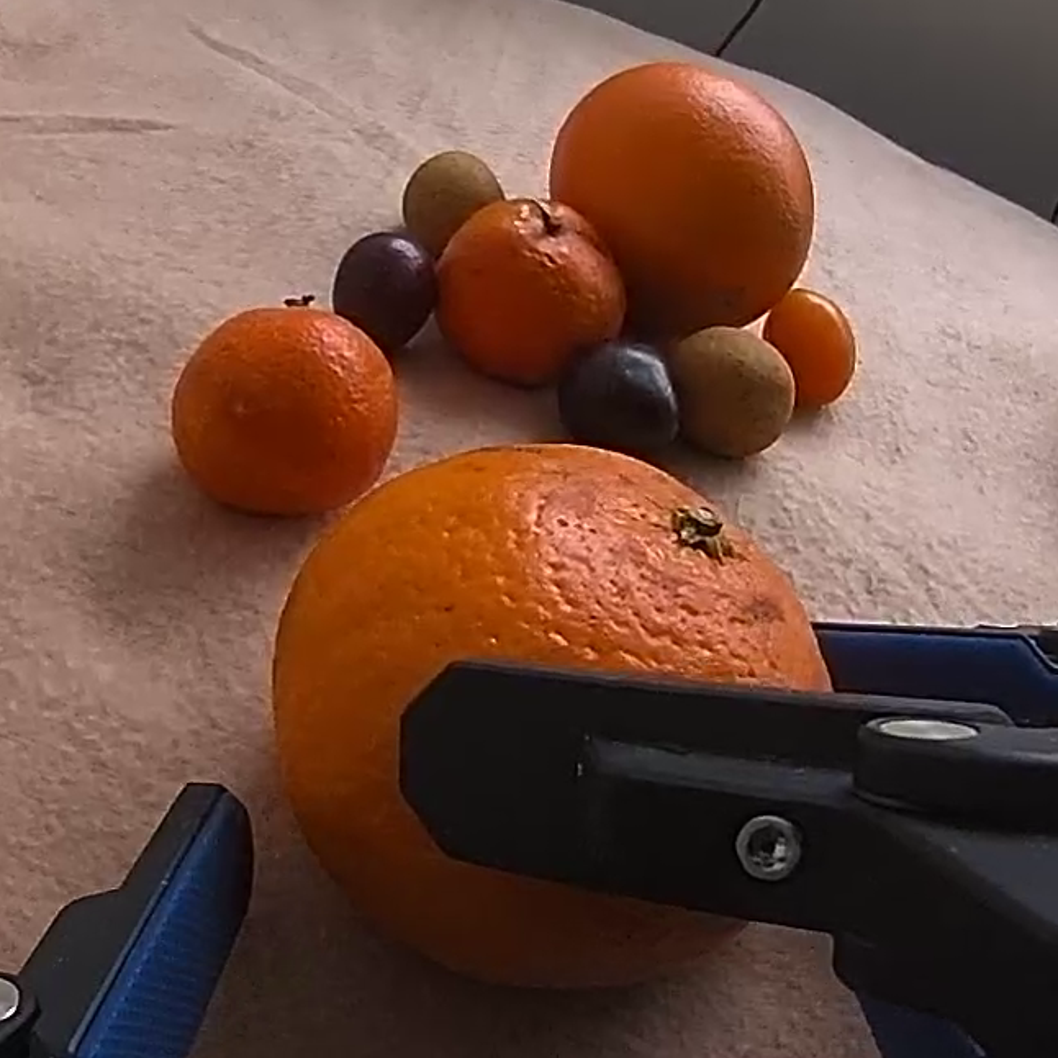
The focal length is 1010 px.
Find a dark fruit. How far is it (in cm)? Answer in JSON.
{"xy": [385, 277], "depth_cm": 19.5}
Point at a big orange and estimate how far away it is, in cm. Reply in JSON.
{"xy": [685, 167], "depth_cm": 21.0}
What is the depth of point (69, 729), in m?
0.13
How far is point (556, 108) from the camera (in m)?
0.31
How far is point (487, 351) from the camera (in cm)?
20.2
